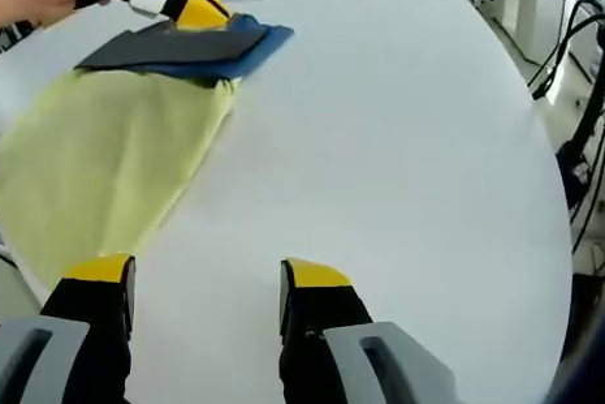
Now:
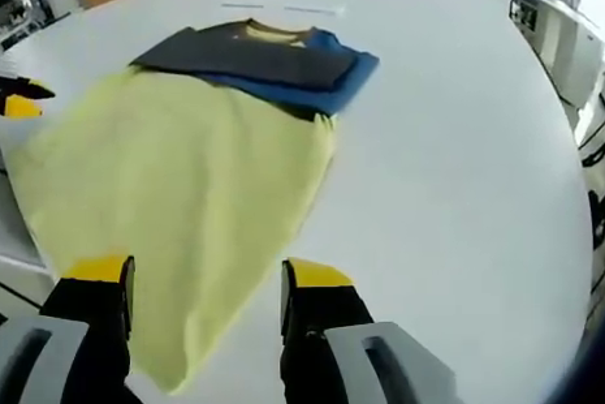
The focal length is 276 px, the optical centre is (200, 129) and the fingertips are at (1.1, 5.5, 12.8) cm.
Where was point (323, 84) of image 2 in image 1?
[230, 56]
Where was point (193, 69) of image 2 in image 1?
[124, 64]
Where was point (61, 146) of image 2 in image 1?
[17, 141]
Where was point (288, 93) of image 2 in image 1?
[199, 69]
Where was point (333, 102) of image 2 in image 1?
[237, 69]
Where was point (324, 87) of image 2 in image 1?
[230, 59]
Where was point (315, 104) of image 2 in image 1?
[220, 74]
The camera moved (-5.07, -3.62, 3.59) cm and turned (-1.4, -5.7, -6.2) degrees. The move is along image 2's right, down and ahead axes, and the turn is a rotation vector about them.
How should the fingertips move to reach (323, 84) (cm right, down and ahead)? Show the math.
Match in image 1: (230, 56)
Lens distortion: too large to triangulate
Depth ≈ 25.6 cm
Right of the camera ≈ 12.4 cm
Down from the camera ≈ -4.5 cm
From the fingertips = (right, down, depth) - fingertips = (12.4, -4.5, 25.6) - (1.1, 5.5, 12.8) = (11.3, -10.0, 12.8) cm
Between the fingers? no
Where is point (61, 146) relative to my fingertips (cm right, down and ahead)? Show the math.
Match in image 1: (17, 141)
Lens distortion: too large to triangulate
Depth ≈ 30.6 cm
Right of the camera ≈ -16.8 cm
Down from the camera ≈ 2.1 cm
From the fingertips = (right, down, depth) - fingertips = (-16.8, 2.1, 30.6) - (1.1, 5.5, 12.8) = (-17.9, -3.4, 17.8) cm
Between the fingers? no
